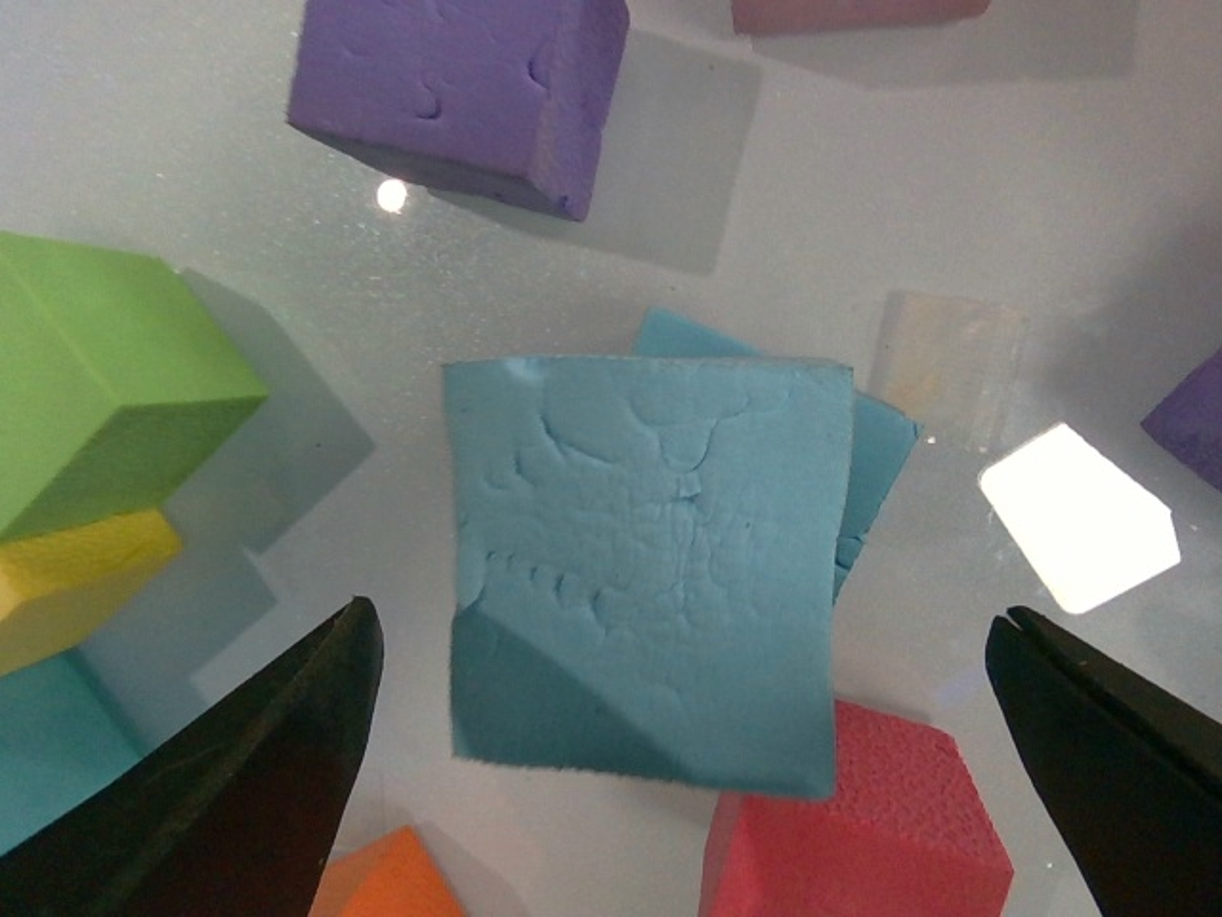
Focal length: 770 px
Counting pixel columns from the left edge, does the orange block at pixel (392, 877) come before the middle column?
Yes
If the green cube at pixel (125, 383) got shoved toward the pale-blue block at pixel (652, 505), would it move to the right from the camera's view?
Yes
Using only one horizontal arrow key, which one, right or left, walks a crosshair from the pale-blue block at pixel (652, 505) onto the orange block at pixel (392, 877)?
Left
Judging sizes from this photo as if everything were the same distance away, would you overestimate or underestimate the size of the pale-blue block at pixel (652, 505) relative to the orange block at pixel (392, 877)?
Overestimate
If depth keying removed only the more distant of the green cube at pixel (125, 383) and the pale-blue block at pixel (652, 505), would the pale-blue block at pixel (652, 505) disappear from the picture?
No
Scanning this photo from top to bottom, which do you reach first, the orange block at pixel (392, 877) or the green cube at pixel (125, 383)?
The green cube
